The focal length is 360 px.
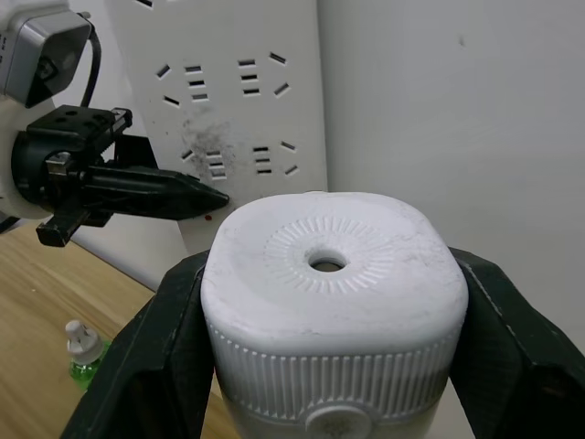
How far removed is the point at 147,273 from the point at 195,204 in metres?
0.339

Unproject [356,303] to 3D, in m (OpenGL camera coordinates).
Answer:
(0.012, -0.015, -0.066)

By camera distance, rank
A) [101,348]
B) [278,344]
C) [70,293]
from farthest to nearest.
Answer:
[70,293]
[101,348]
[278,344]

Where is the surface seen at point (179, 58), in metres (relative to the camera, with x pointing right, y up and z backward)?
(-0.052, 0.074, -0.164)

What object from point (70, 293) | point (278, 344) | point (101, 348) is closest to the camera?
point (278, 344)

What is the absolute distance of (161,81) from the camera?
16.9 centimetres

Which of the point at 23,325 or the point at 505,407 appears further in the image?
the point at 23,325

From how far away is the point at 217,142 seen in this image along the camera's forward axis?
0.188 metres

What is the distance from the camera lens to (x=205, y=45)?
0.528ft

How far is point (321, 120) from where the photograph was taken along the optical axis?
0.614ft

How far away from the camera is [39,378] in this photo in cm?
35.9

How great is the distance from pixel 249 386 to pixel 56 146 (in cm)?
16.6

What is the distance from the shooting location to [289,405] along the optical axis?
6.6cm

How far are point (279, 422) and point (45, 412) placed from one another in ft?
1.231

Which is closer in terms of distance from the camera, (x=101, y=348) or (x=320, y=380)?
(x=320, y=380)

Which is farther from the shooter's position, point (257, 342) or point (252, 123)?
point (252, 123)

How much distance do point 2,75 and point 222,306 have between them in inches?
6.19

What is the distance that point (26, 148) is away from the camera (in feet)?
0.564

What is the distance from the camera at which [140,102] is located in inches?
6.79

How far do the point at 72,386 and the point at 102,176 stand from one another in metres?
0.279

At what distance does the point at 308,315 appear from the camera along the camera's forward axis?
6.3 centimetres

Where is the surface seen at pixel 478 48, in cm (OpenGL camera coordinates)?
(8.5, 7.8, -16.1)

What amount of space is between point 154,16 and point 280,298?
0.472ft
